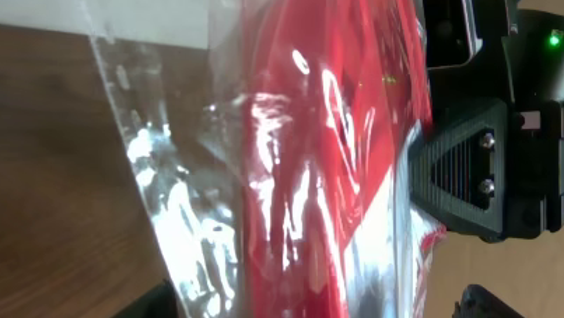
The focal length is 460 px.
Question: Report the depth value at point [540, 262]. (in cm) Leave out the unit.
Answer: 75.4

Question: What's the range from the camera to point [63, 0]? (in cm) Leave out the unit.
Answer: 53.4

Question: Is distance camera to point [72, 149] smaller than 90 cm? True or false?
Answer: true

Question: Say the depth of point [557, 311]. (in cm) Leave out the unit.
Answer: 75.5

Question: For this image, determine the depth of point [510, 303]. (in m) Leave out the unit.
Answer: 0.777

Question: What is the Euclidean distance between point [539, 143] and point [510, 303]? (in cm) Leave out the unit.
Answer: 68.4

